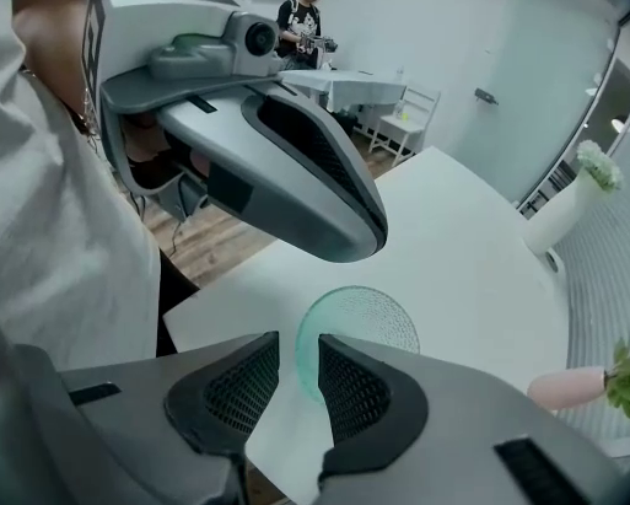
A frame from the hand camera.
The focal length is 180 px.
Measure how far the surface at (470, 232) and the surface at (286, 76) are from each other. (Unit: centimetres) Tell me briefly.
The surface at (470, 232) and the surface at (286, 76) sit about 172.1 centimetres from each other.
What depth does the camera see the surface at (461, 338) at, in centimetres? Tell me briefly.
From the lens, the surface at (461, 338) is about 21.4 centimetres away.
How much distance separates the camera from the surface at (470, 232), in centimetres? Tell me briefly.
From the viewpoint of this photo, the surface at (470, 232) is 32.3 centimetres away.
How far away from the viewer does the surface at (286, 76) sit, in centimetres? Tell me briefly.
Along the camera's viewing axis, the surface at (286, 76) is 115.3 centimetres out.
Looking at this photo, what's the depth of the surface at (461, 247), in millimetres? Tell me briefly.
The surface at (461, 247) has a depth from the camera of 300 millimetres.
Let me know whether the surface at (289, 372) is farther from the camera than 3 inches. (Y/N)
Y
